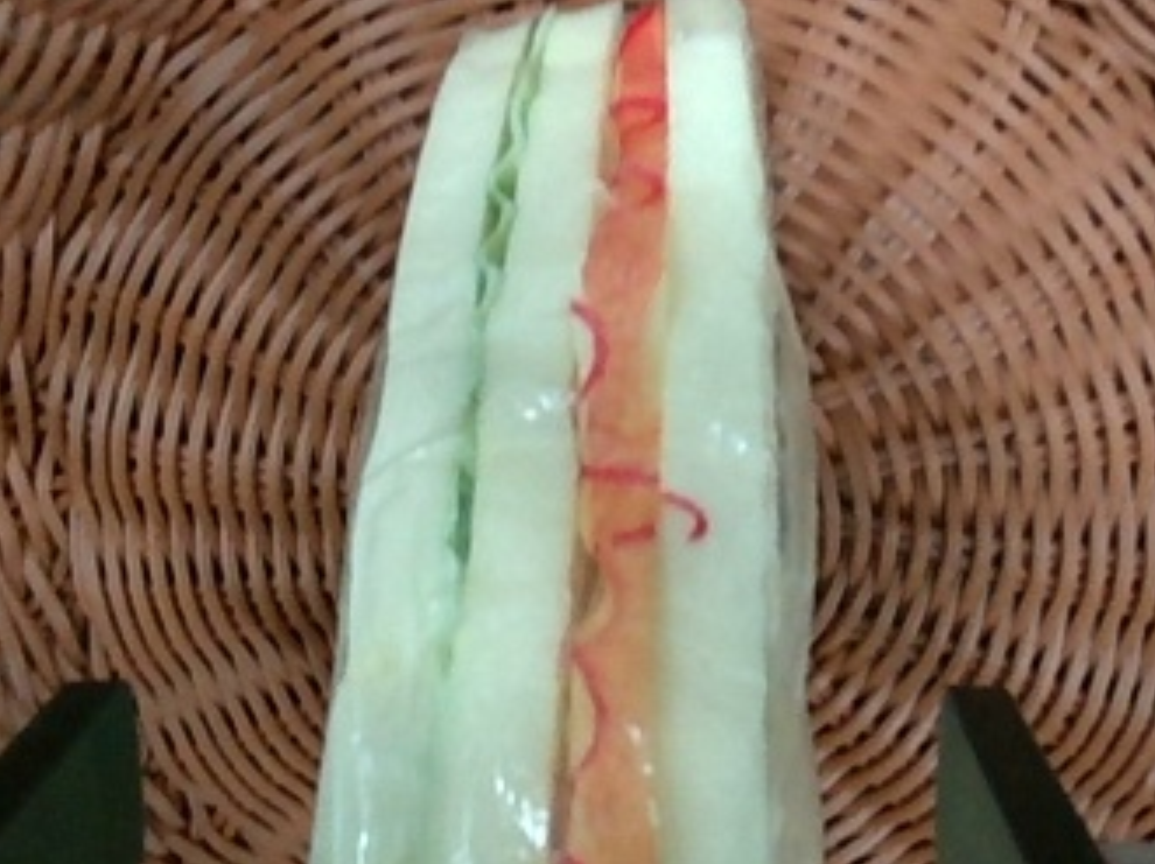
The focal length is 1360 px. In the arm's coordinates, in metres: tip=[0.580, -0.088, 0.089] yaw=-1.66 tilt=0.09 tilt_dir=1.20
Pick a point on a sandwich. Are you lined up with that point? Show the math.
Sandwich: at (579, 606)
Where the gripper would land: (549, 704)
Error right in the picture ~ 0.006 m
Error up in the picture ~ 0.019 m
Picture right, in the arm's axes = (cos(yaw), sin(yaw)) = (cos(-1.66), sin(-1.66)) = (-0.089, -0.996)
Picture up, in the arm's axes = (-sin(yaw), cos(yaw)) = (0.996, -0.089)
Move = error right * picture right + error up * picture up = 0.006 * (-0.089, -0.996) + 0.019 * (0.996, -0.089) = (0.018, -0.008) m
Goal = tip + move = (0.580, -0.088) + (0.018, -0.008) = (0.598, -0.096) m
Length of the move = sqrt(0.018**2 + (-0.008)**2) = 0.01970 m
Lined up (within 0.02 m)? 0.01970 < 0.02, so yes
